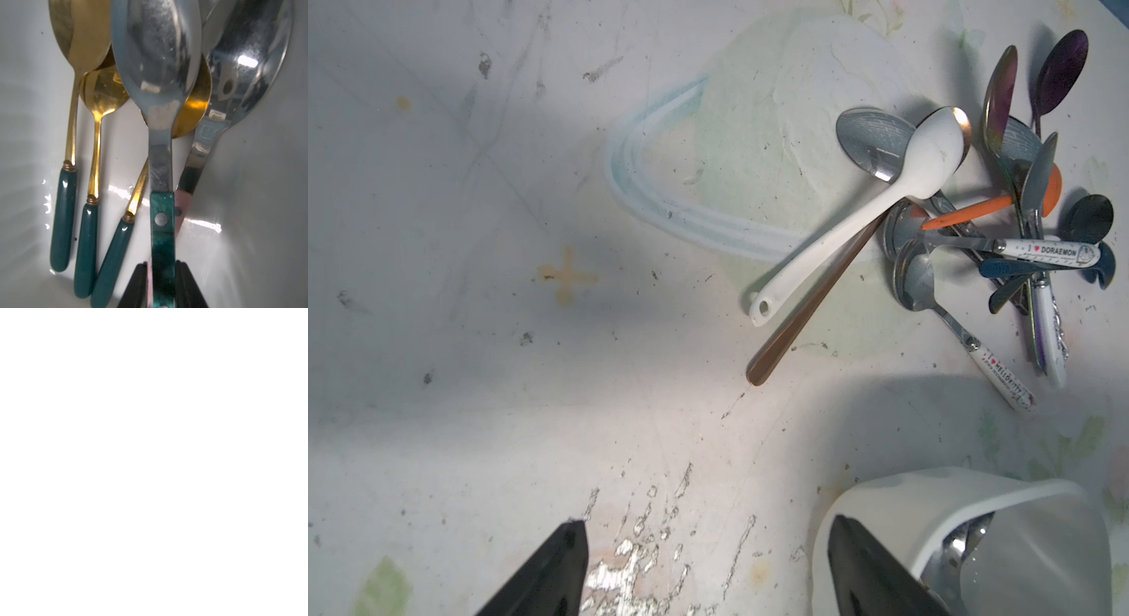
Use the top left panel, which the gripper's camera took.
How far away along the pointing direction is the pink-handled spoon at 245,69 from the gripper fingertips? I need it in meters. 0.045m
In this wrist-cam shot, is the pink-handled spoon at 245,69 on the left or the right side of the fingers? Right
